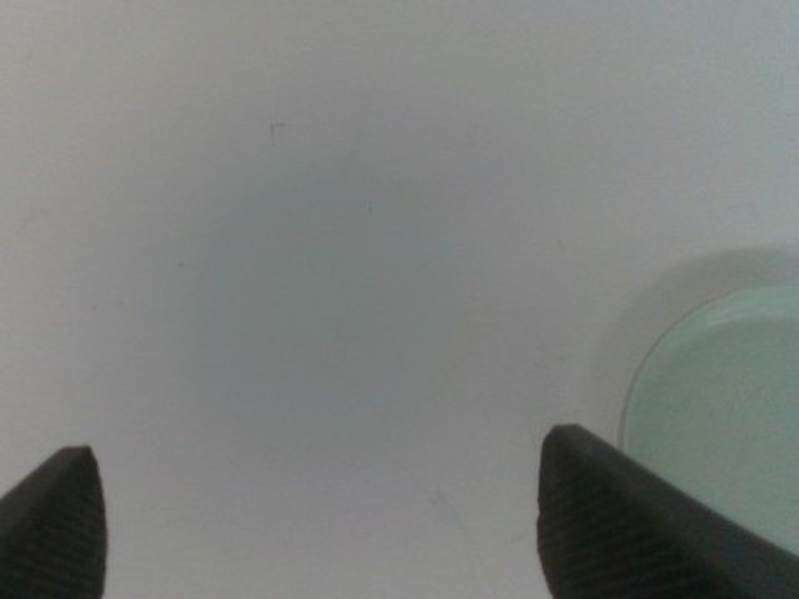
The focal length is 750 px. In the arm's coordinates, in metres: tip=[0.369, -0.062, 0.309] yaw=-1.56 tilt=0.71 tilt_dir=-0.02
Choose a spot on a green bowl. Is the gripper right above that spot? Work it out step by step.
Green bowl: at (749, 415)
Spot straight below the gripper: (315, 533)
Error right in the picture ≈ 0.229 m
Error up in the picture ≈ 0.050 m
Picture right, in the arm's axes = (cos(yaw), sin(yaw)) = (cos(-1.56), sin(-1.56)) = (0.011, -1.000)
Picture up, in the arm's axes = (-sin(yaw), cos(yaw)) = (1.000, 0.011)
Move = error right × picture right + error up × picture up = 0.229 × (0.011, -1.000) + 0.050 × (1.000, 0.011) = (0.053, -0.228) m
Target = tip + move = (0.369, -0.062) + (0.053, -0.228) = (0.422, -0.290) m
Distance to move = √(0.053² + (-0.228)²) = 0.234 m
Lined up (within 0.02 m)? 0.234 ≥ 0.02, so no
